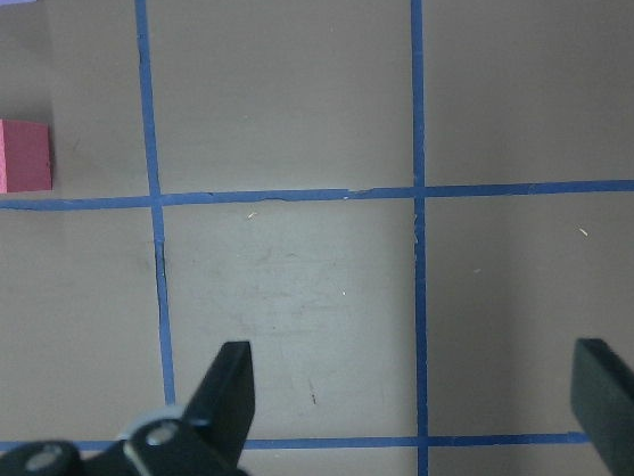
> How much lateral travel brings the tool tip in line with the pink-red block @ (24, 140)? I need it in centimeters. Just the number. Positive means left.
31.6
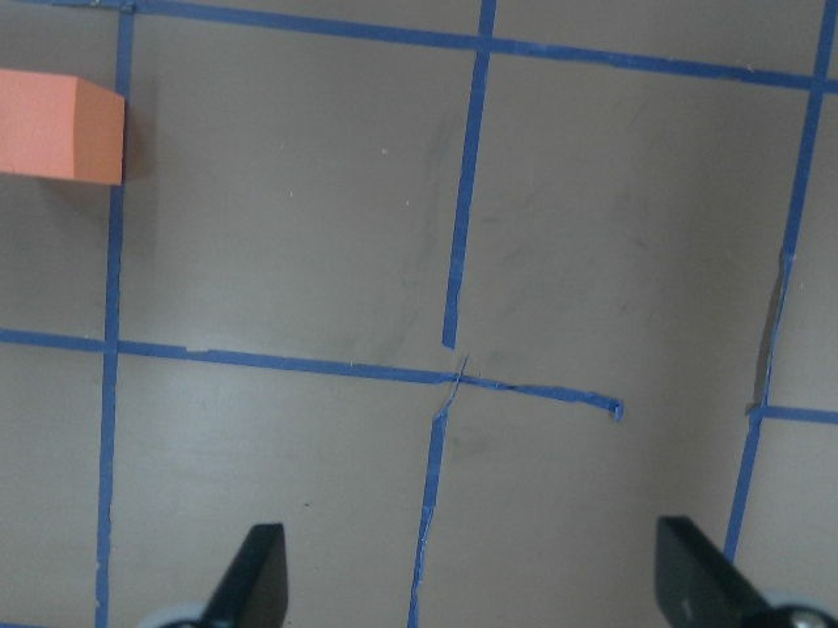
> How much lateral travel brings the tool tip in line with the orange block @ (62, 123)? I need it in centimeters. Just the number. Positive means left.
22.8
